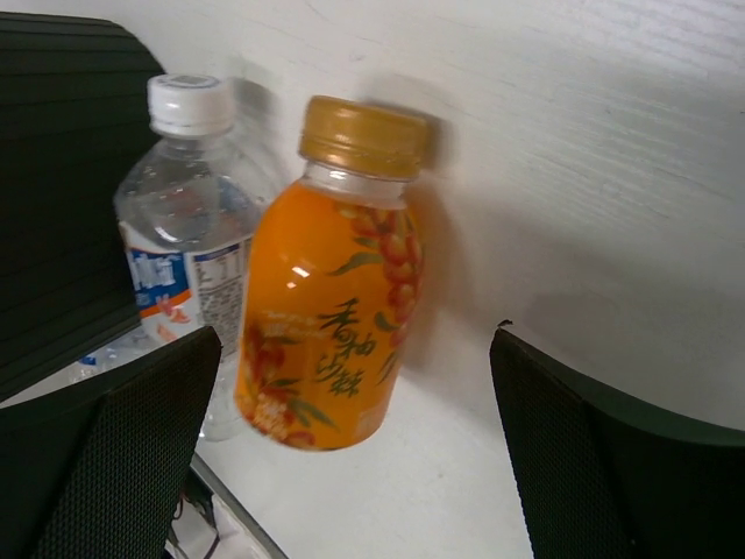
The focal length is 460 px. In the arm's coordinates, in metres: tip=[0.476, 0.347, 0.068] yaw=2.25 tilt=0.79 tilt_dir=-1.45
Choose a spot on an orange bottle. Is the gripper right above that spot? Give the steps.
Orange bottle: at (338, 256)
Where the gripper would land: (353, 337)
Error right in the picture ≈ -0.004 m
Error up in the picture ≈ 0.028 m
Picture right, in the arm's axes = (cos(yaw), sin(yaw)) = (cos(2.25), sin(2.25)) = (-0.628, 0.778)
Picture up, in the arm's axes = (-sin(yaw), cos(yaw)) = (-0.778, -0.628)
Move = error right * picture right + error up * picture up = -0.004 * (-0.628, 0.778) + 0.028 * (-0.778, -0.628) = (-0.019, -0.021) m
New position = tip + move = (0.476, 0.347) + (-0.019, -0.021) = (0.457, 0.326) m
Length of the move = sqrt((-0.019)^2 + (-0.021)^2) = 0.028 m
Lined up (within 0.02 m)? 0.028 >= 0.02, so no
